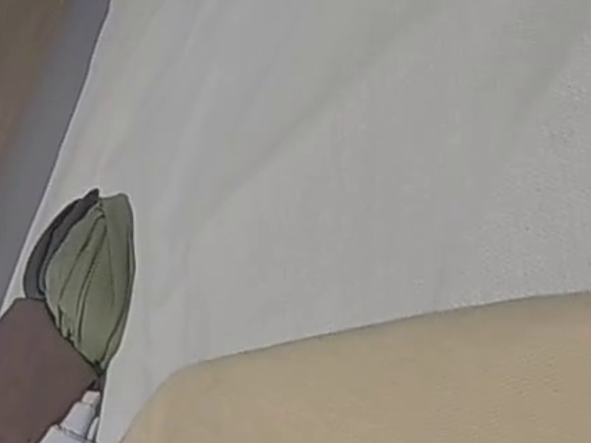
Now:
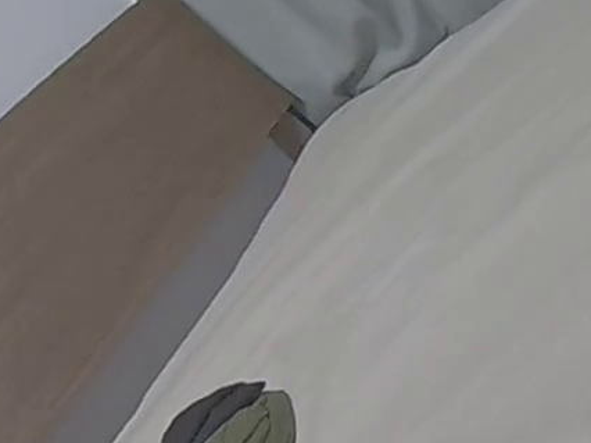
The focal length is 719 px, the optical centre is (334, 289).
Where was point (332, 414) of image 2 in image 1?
[158, 191]
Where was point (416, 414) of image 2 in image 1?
[222, 146]
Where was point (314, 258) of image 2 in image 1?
[133, 65]
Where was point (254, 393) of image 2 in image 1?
[89, 203]
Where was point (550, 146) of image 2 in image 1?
out of view
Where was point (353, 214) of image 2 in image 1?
[160, 8]
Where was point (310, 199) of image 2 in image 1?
[127, 17]
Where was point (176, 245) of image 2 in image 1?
[13, 110]
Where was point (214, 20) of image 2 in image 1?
out of view
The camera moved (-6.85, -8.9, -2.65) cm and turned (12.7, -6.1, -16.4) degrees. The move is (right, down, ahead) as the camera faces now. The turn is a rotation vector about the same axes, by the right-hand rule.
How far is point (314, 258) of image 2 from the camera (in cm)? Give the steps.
In image 1: (133, 65)
Lens distortion: too large to triangulate
Estimated depth ~ 93.5 cm
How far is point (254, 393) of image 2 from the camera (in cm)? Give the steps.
In image 1: (89, 203)
Lens distortion: too large to triangulate
Estimated depth ~ 69.9 cm
